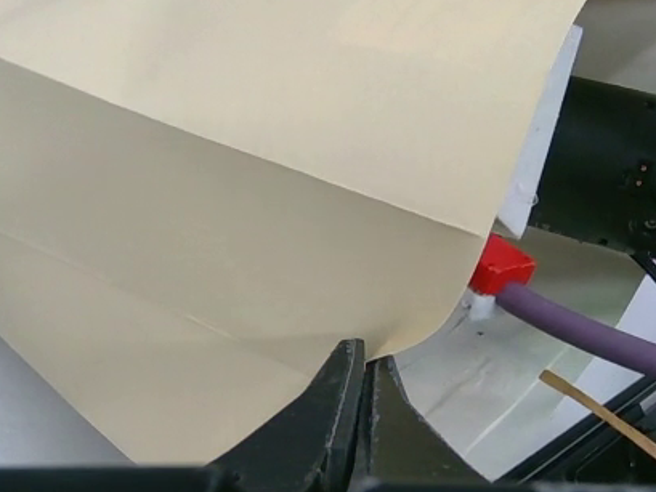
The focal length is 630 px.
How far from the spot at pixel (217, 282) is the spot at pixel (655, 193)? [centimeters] Approximately 13.8 cm
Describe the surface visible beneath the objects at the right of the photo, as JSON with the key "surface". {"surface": "pale, whitish surface with some marks"}
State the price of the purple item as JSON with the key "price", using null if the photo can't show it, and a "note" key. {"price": null, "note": "The photo doesn't show what it cost."}
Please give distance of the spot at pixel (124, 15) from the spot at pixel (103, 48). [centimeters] Approximately 1.0 cm
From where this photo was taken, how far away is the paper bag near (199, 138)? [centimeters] Approximately 14.6 cm
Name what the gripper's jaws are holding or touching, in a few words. The edge of beige, paper-like material
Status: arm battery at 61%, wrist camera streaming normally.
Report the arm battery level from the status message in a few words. 61%
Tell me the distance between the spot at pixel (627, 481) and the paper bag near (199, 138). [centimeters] Approximately 51.2 cm
